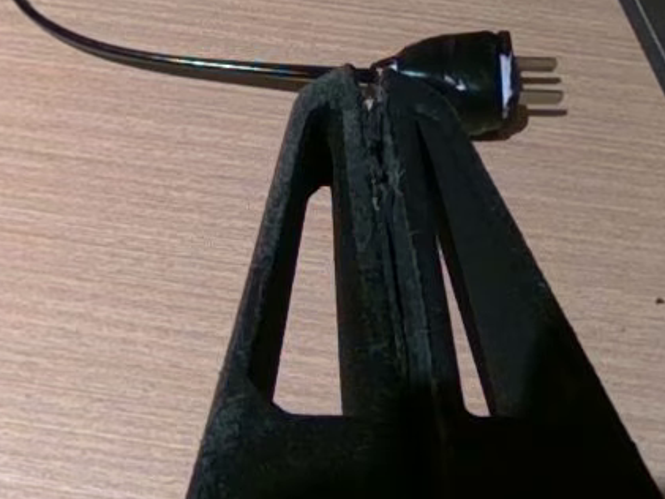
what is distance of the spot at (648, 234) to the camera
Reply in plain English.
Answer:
The camera sees the spot at (648, 234) at a depth of 12.9 in.
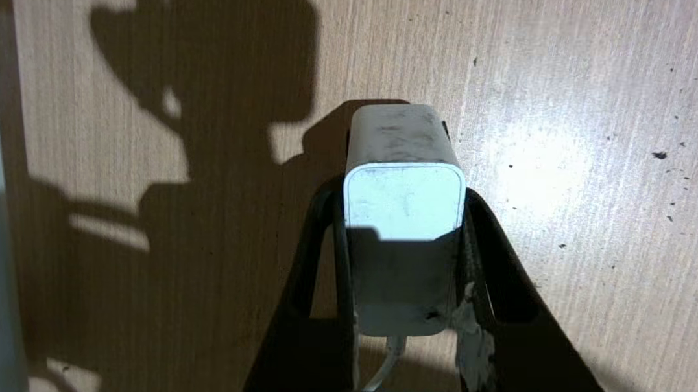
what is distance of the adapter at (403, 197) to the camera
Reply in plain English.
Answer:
The camera sees the adapter at (403, 197) at a depth of 4.1 in.
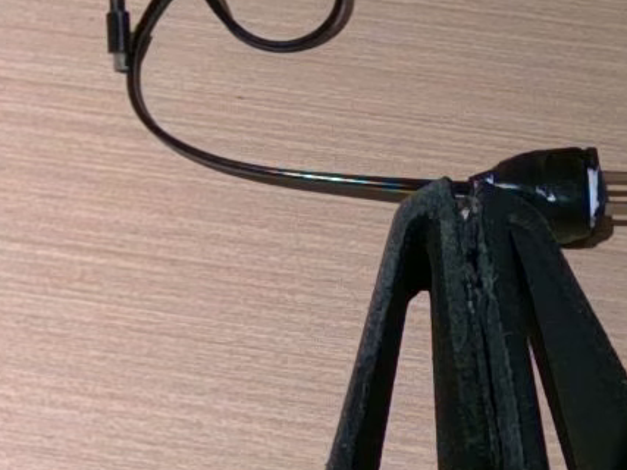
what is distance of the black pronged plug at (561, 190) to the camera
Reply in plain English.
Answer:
The camera sees the black pronged plug at (561, 190) at a depth of 12.7 in.
